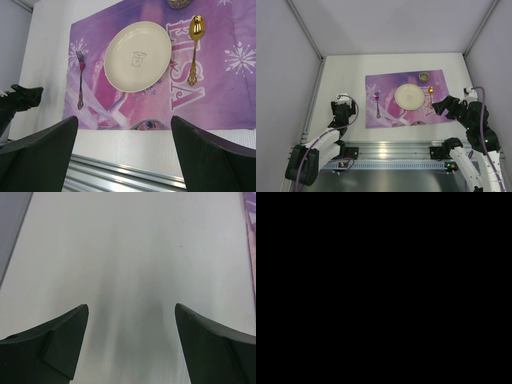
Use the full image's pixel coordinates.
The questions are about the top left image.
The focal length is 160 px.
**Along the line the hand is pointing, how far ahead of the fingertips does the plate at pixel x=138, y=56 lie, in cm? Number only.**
28.7

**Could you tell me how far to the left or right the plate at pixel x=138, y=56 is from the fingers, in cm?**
3.3 to the right

